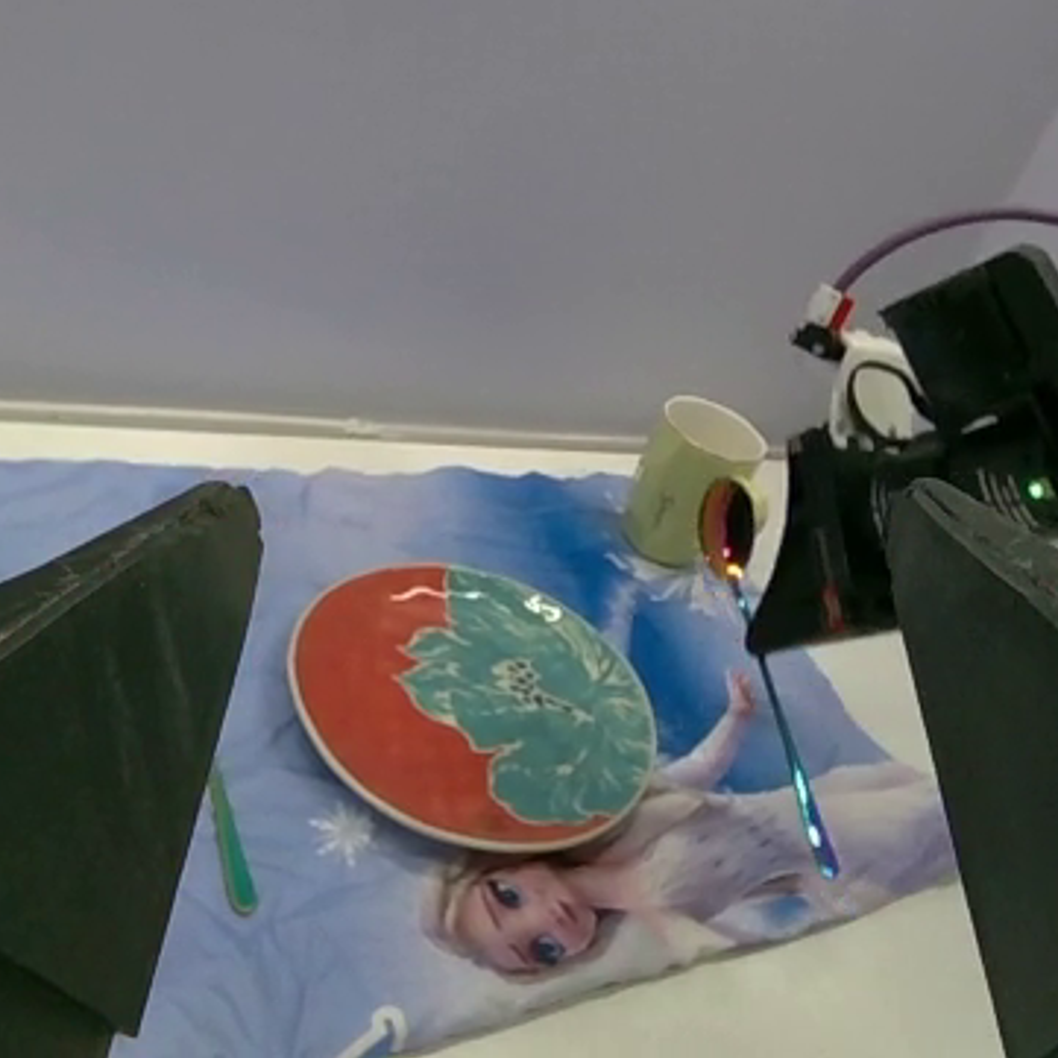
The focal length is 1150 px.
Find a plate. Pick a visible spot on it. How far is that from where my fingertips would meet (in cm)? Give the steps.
Where the fingertips would meet: at (572, 499), depth ≈ 14.9 cm
Plate: at (470, 707), depth ≈ 64.8 cm
Ahead = object depth - fingertip depth = 64.8 - 14.9 = 49.9 cm
Right of the fingertips ≈ -7.8 cm
Down from the fingertips ≈ 17.2 cm
Total distance = √(ahead² + right² + down²) = √(49.9² + (-7.8)² + 17.2²) = 53.4 cm
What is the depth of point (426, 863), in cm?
54.8
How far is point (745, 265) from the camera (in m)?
0.986
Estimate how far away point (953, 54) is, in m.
0.952
